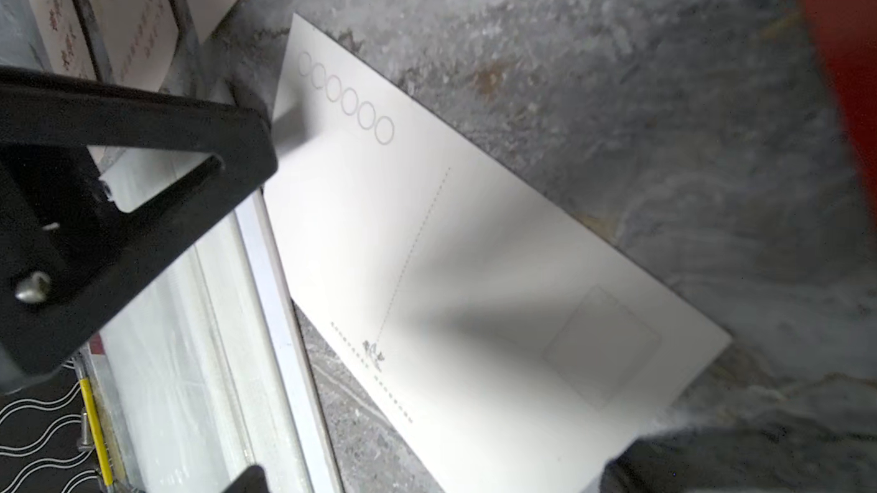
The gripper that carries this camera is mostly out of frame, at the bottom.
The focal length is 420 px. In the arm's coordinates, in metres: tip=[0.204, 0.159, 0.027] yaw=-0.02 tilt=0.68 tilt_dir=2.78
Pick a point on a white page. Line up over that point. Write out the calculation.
White page: pixel (514, 343)
Where the gripper would land: (496, 434)
Error right in the picture ≈ 0.004 m
Error up in the picture ≈ 0.027 m
Picture right, in the arm's axes = (cos(yaw), sin(yaw)) = (cos(-0.02), sin(-0.02)) = (1.000, -0.020)
Picture up, in the arm's axes = (-sin(yaw), cos(yaw)) = (0.020, 1.000)
Move = error right × picture right + error up × picture up = 0.004 × (1.000, -0.020) + 0.027 × (0.020, 1.000) = (0.005, 0.027) m
Target = tip + move = (0.204, 0.159) + (0.005, 0.027) = (0.209, 0.186) m
Length of the move = √(0.005² + 0.027²) = 0.027 m
Lined up already (within 0.02 m)? 0.027 ≥ 0.02, so no
